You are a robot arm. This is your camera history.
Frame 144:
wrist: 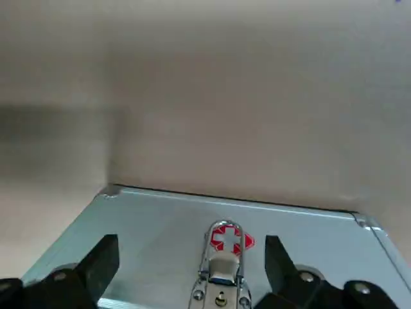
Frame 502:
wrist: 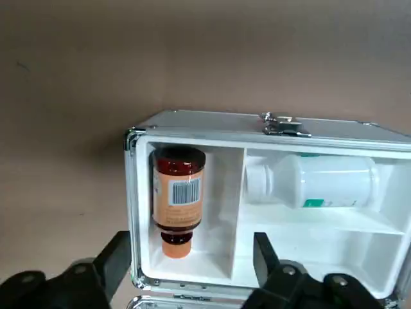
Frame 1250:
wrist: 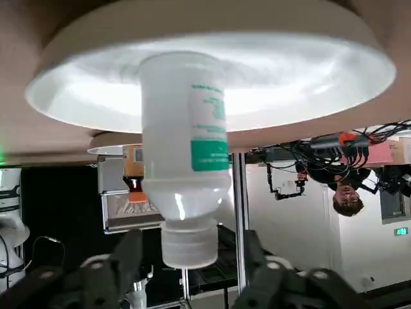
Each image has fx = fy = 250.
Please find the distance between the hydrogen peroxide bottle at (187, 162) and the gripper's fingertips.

around 6.7 cm

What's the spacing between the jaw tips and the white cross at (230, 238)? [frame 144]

around 3.2 cm

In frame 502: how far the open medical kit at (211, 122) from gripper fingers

around 11.1 cm

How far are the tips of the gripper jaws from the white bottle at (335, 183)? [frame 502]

around 11.7 cm

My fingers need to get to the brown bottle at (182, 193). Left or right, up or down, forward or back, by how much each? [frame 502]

left by 1.2 cm, up by 1.7 cm, forward by 4.6 cm

